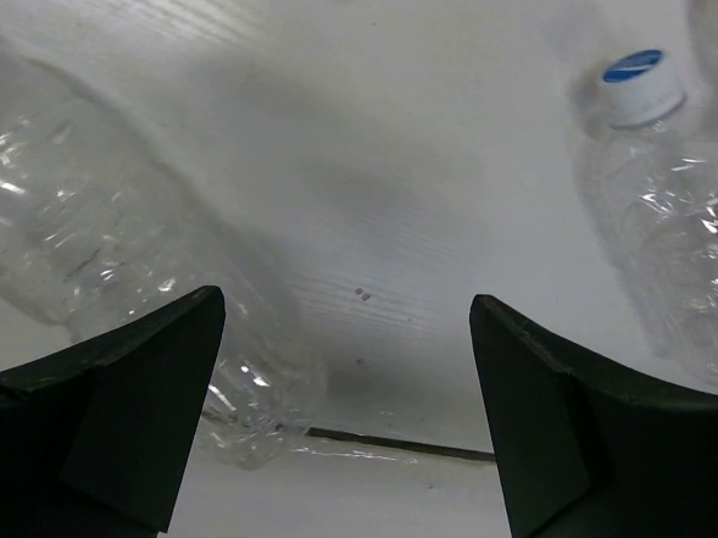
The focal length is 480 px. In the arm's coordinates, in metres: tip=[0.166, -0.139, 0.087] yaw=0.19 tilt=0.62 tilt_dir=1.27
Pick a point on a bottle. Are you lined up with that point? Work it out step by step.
Bottle: at (90, 236)
Where the gripper would land if it went straight down: (295, 228)
Gap right in the picture ≈ -0.086 m
Gap up in the picture ≈ 0.004 m
Picture right, in the arm's axes = (cos(yaw), sin(yaw)) = (cos(0.19), sin(0.19)) = (0.982, 0.189)
Picture up, in the arm's axes = (-sin(yaw), cos(yaw)) = (-0.189, 0.982)
Move = gap right × picture right + gap up × picture up = -0.086 × (0.982, 0.189) + 0.004 × (-0.189, 0.982) = (-0.085, -0.012) m
Goal = tip + move = (0.166, -0.139) + (-0.085, -0.012) = (0.081, -0.151) m
Length of the move = √((-0.085)² + (-0.012)²) = 0.086 m
Lined up (within 0.02 m)? 0.086 ≥ 0.02, so no
